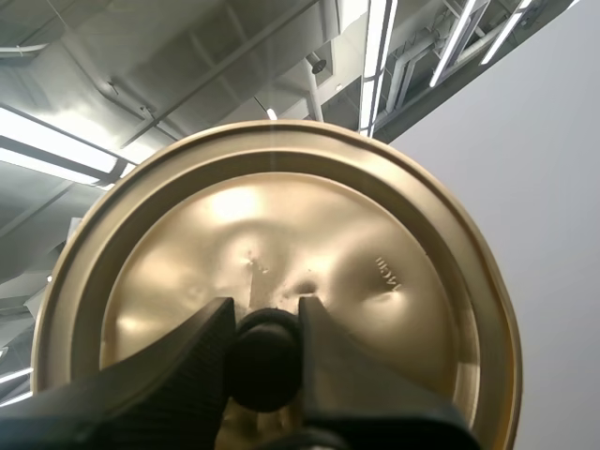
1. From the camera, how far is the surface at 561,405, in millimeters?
around 276 mm
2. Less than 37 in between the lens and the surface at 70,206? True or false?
false
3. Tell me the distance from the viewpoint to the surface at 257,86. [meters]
around 1.317 m
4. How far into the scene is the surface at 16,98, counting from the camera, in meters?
around 0.956 m
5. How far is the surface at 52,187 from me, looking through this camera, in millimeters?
around 1218 mm
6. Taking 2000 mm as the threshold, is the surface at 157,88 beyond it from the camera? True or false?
false
